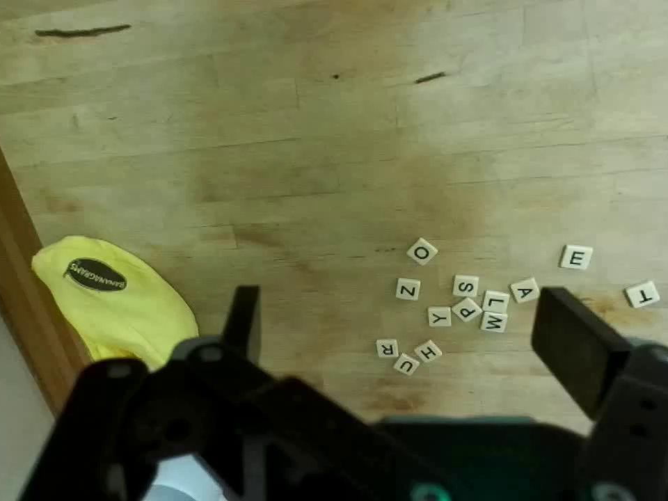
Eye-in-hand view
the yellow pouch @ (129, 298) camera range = 469 mm.
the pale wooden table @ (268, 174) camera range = 419 mm.
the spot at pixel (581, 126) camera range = 366 mm.
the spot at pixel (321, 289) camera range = 463 mm.
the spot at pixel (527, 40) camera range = 346 mm.
